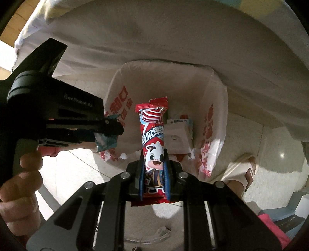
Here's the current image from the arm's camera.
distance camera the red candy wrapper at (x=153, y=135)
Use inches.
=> 4.5
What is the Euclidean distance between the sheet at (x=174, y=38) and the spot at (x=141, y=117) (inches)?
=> 4.5
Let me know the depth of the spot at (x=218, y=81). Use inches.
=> 7.1
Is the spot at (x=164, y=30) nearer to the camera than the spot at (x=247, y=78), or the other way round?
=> spot at (x=164, y=30)
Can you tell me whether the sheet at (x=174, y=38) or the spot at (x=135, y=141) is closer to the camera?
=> sheet at (x=174, y=38)
